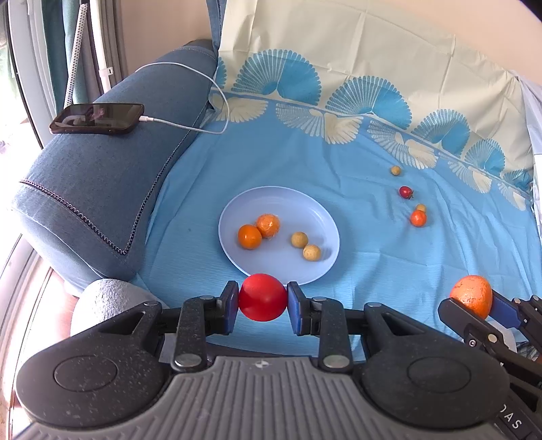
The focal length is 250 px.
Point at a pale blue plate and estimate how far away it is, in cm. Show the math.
Position in the image: (315, 216)
Endpoints: (219, 219), (339, 248)
Apparent size = sqrt((339 - 219)**2 + (248 - 219)**2) = 123 px
Real size ~ 19.9 cm
Distance = focal length * real size / apparent size = 250 * 19.9 / 123 = 40.4 cm
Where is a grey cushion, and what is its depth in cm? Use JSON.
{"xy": [108, 298], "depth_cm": 25.6}
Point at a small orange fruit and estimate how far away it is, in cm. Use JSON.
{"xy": [417, 218], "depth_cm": 47.1}
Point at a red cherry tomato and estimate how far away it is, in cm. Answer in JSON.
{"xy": [405, 191], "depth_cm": 52.0}
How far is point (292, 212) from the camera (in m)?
0.45
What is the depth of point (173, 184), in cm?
46.0
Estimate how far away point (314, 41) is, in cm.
56.3
